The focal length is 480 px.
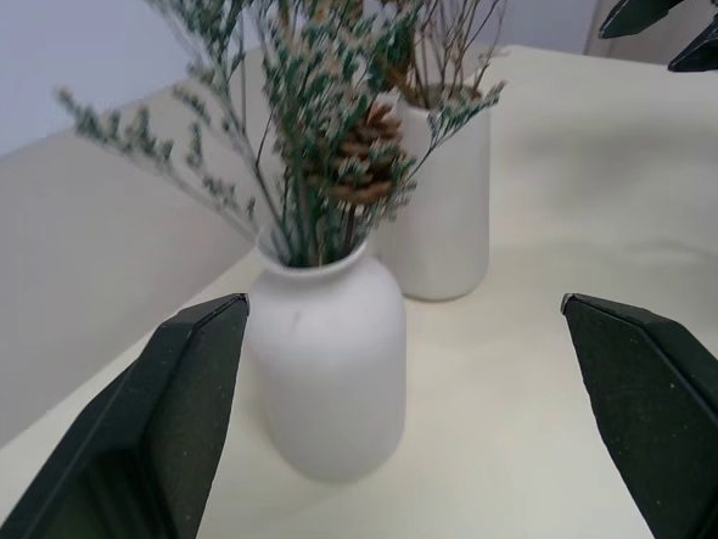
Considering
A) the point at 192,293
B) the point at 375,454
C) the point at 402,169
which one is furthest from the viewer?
the point at 192,293

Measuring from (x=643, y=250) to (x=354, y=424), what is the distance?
0.929 ft

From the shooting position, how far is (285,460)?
264 mm

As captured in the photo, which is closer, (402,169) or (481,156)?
(402,169)

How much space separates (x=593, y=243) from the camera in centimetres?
38.0

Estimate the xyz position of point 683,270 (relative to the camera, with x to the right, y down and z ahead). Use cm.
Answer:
(24.0, 0.1, 35.1)

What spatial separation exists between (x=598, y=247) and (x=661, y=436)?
34.1 centimetres

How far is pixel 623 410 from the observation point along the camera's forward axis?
81 mm

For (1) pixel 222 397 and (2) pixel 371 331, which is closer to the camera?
(1) pixel 222 397

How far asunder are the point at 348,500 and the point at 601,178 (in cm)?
36.8

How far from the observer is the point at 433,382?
0.968 ft

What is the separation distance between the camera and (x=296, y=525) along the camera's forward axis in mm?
239

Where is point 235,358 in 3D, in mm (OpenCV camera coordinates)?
(-24, 17, 92)

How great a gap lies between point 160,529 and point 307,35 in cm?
14.4

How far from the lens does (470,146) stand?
0.276m

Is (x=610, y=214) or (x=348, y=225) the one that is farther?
(x=610, y=214)

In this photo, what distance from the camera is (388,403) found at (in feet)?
0.766

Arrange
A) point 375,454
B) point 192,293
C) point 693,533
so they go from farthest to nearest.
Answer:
point 192,293 → point 375,454 → point 693,533

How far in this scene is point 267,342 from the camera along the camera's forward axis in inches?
7.56

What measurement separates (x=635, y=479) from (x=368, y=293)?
13.2 centimetres

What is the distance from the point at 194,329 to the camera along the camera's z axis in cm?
7.6

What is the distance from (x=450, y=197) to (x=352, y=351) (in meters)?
0.139

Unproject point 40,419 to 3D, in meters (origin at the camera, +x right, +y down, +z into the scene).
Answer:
(-0.197, 0.093, 0.292)
